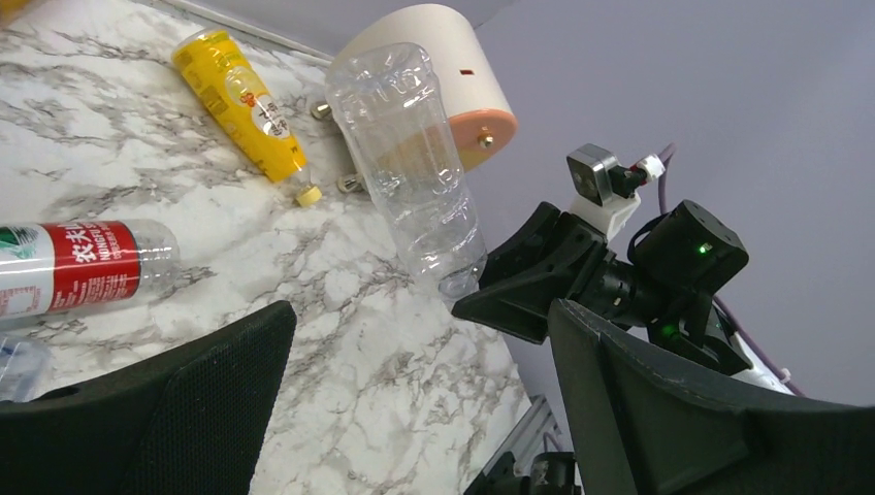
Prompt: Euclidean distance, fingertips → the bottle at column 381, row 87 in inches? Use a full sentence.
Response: Right now, the bottle at column 381, row 87 is 5.9 inches from the gripper tips.

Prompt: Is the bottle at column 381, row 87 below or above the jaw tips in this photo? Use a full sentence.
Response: The bottle at column 381, row 87 appears above the jaw tips in the photo.

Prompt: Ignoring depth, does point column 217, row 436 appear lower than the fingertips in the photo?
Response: Yes.

